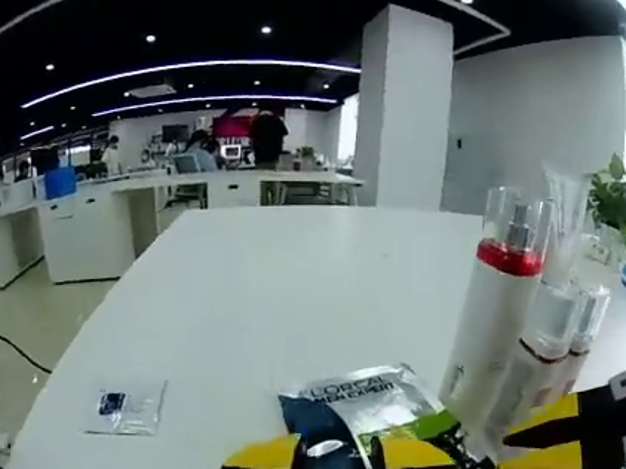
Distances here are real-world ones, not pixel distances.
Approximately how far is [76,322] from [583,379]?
7.290 ft

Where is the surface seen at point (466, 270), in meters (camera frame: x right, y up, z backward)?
(0.267, -0.056, -0.499)

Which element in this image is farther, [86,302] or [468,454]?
[86,302]

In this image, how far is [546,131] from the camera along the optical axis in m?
2.15

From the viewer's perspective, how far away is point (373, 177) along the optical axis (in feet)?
8.64

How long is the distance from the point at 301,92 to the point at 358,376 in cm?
574.2

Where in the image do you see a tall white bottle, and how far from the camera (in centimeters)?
[497,318], 16.0 centimeters

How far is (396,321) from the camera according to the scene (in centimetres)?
32.4

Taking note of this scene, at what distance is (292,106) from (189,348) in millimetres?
5665

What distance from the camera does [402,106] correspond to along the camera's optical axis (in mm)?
2474

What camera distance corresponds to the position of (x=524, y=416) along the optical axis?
0.14 m

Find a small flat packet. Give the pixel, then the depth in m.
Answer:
[126,407], 0.181 m

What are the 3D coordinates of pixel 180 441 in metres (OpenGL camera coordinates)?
(-0.092, -0.131, -0.160)

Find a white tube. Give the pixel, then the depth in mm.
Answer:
(567,207), 166 mm

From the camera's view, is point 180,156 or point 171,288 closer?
point 171,288

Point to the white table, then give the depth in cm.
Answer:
(260, 273), 44.5 cm

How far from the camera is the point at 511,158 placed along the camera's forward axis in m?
2.58

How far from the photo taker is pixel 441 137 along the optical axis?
8.486ft

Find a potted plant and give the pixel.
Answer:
[623, 199]

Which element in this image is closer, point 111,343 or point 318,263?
point 111,343

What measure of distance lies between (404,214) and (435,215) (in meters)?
0.13

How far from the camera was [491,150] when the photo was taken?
2817mm
